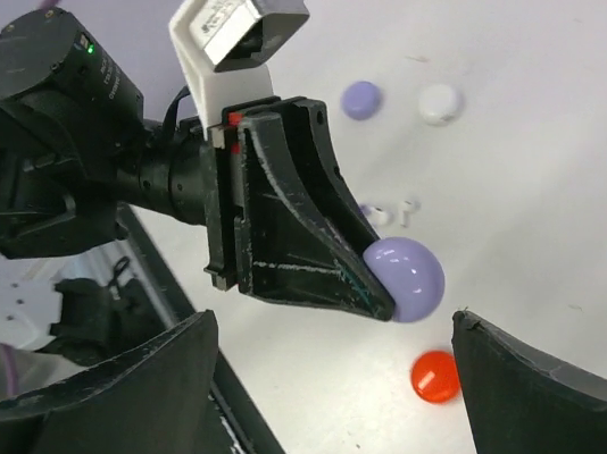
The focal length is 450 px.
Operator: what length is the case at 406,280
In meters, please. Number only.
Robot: 0.047
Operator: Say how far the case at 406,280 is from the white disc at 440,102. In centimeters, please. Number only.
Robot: 34.2
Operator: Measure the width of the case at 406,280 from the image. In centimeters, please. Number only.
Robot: 3.3
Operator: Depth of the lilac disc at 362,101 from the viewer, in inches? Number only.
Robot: 21.5
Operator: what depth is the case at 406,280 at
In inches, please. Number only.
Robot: 9.2
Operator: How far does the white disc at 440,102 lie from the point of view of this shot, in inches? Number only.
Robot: 19.8
